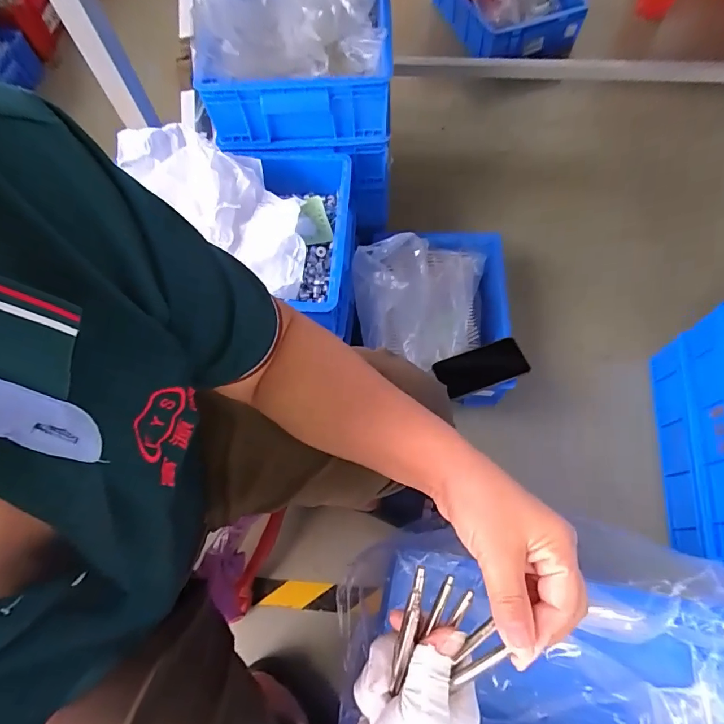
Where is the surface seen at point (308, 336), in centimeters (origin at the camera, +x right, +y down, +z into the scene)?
(-4.7, -2.2, 38.0)

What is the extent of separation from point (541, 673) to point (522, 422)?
1.685 ft

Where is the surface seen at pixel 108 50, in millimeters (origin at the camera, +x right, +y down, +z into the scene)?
(-331, -407, 569)

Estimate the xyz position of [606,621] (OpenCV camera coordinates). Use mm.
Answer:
(261, 277, 465)

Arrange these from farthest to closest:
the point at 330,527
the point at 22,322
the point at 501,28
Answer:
the point at 501,28 > the point at 330,527 > the point at 22,322

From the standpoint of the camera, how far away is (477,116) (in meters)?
1.08

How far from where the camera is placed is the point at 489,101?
1061 millimetres

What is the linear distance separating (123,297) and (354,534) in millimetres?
647

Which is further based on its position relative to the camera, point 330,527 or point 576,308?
point 576,308

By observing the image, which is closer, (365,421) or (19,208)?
(19,208)

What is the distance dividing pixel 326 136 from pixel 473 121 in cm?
56.4

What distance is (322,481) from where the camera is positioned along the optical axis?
0.45m

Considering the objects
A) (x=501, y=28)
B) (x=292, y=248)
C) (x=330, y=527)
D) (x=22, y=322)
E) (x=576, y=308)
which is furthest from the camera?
(x=501, y=28)

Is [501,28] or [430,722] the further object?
[501,28]

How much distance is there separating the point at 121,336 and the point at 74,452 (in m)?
0.06

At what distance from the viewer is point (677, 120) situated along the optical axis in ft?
3.69

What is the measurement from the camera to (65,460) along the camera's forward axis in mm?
186

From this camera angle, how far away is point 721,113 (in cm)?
109.3

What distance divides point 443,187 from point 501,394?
71.2 cm

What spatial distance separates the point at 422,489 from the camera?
32.5cm

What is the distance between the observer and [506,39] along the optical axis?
117.2 cm

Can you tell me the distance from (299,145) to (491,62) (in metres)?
0.58

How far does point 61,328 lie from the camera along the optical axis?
18.4 centimetres
